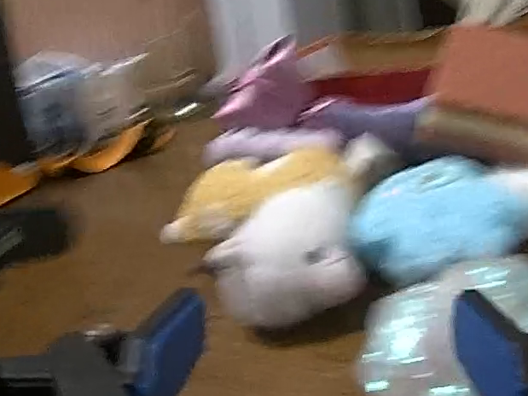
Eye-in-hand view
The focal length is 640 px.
Q1. How far should the jaws open to grab the white plush, in centimeters? Digits only.
A1. 6.5

Q2. I'd like the distance from the camera to the white plush. Measure in centimeters. Digits only.
A2. 27.3

